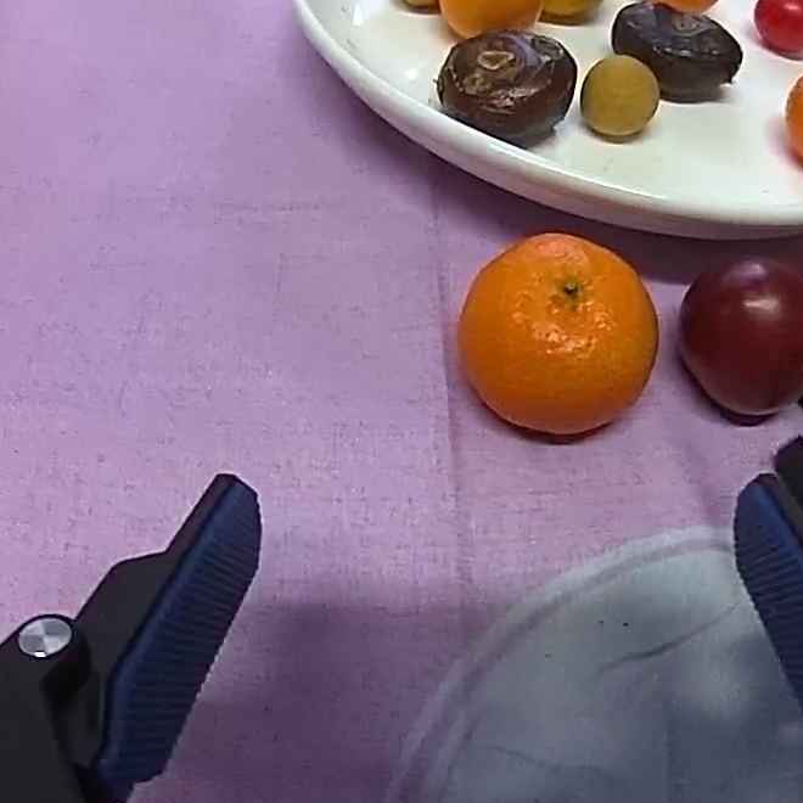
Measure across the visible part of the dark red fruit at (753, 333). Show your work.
True span ≈ 3.8 cm
Edge pixels: (753, 258), (753, 416)
Span in the image = 416 - 258 = 158 px
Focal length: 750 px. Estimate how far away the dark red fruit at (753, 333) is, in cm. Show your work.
Distance from the camera = focal length × true span / span in the image = 750 × 3.8 / 158 = 18.0 cm
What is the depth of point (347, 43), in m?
0.242
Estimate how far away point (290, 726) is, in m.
0.126
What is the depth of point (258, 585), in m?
0.143
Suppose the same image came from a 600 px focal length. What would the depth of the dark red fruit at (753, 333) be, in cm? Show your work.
Distance from the camera = focal length × true span / span in the image = 600 × 3.8 / 158 = 14.4 cm
